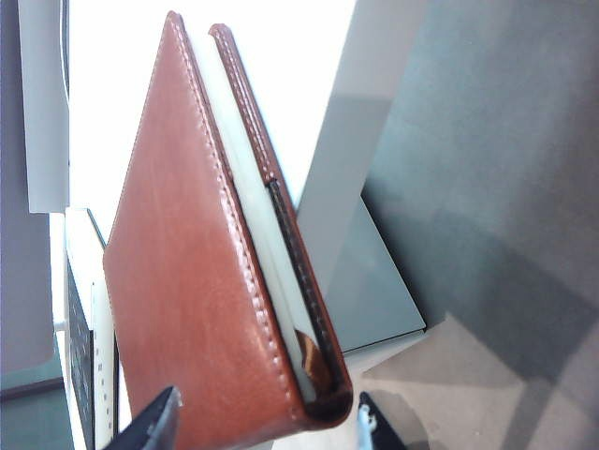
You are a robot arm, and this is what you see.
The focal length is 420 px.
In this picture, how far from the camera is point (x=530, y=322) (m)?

0.838 metres

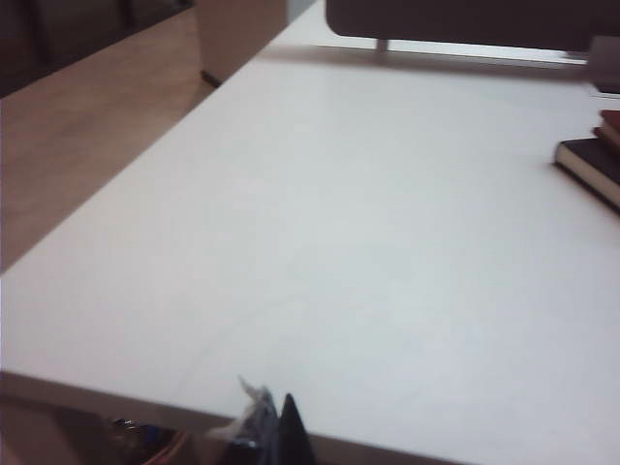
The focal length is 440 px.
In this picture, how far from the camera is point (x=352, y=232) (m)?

0.350 metres

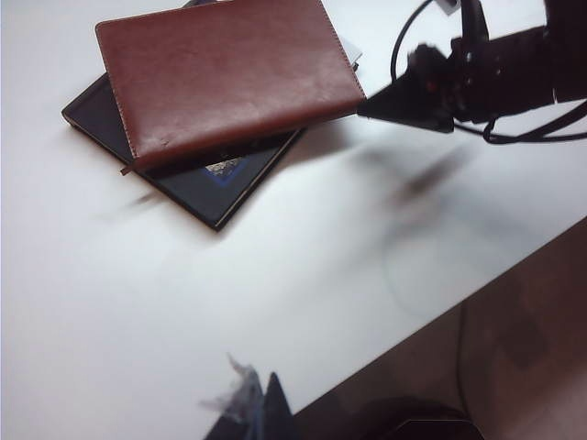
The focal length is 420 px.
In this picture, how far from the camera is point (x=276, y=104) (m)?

0.384 metres

